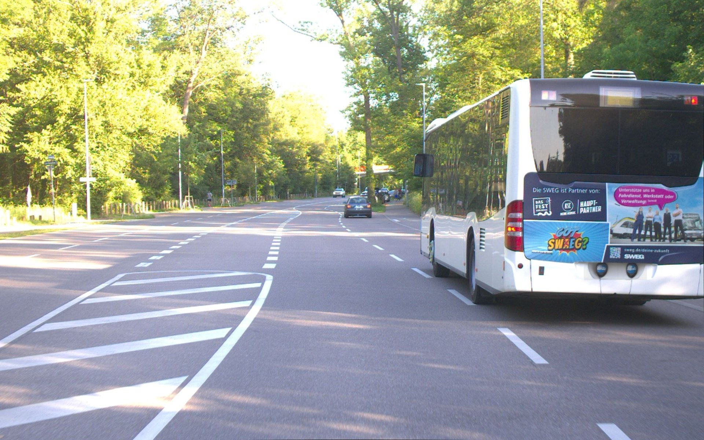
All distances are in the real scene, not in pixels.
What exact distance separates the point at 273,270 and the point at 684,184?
1170cm

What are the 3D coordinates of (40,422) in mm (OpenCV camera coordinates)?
(-2064, 1374, 8396)

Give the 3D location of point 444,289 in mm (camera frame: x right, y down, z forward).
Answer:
(1510, 1179, 20056)

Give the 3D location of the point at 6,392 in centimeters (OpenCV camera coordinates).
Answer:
(-260, 133, 951)

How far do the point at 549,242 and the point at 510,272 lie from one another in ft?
4.07

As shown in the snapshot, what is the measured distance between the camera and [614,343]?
42.6 ft

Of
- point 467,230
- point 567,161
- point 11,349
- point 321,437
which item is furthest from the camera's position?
point 467,230

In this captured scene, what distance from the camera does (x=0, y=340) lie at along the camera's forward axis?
41.9ft

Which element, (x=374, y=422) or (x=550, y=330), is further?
(x=550, y=330)

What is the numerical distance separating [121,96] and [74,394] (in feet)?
235

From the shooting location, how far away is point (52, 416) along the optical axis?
27.9 feet

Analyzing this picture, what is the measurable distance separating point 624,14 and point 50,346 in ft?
175

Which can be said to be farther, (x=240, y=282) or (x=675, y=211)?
(x=240, y=282)

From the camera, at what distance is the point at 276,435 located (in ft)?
26.2

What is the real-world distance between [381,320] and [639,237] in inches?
129

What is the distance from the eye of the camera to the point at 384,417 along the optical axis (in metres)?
8.65

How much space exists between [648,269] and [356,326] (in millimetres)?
3313

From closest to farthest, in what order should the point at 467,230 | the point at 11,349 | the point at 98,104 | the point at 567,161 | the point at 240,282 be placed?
the point at 11,349
the point at 567,161
the point at 467,230
the point at 240,282
the point at 98,104

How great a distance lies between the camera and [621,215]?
1371cm

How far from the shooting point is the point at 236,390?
382 inches

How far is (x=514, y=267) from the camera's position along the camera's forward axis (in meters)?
14.5

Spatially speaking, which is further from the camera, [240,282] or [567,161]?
[240,282]

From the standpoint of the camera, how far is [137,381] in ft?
33.4
